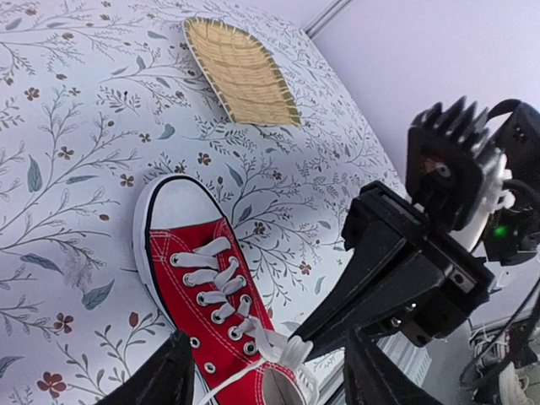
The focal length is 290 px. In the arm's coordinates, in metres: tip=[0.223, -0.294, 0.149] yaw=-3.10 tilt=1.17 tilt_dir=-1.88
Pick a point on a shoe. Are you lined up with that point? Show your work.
Shoe: at (191, 267)
Where the gripper would land if lowered vertically: (151, 349)
Gap right in the image ≈ 0.007 m
Gap up in the image ≈ 0.058 m
Image right, in the arm's axes = (cos(yaw), sin(yaw)) = (cos(-3.10), sin(-3.10)) = (-0.999, -0.042)
Image up, in the arm's axes = (-sin(yaw), cos(yaw)) = (0.042, -0.999)
Move = gap right × image right + gap up × image up = 0.007 × (-0.999, -0.042) + 0.058 × (0.042, -0.999) = (-0.005, -0.058) m
Goal = tip + move = (0.223, -0.294) + (-0.005, -0.058) = (0.218, -0.352) m
Length of the move = √((-0.005)² + (-0.058)²) = 0.058 m
Lined up (within 0.02 m)? 0.058 ≥ 0.02, so no
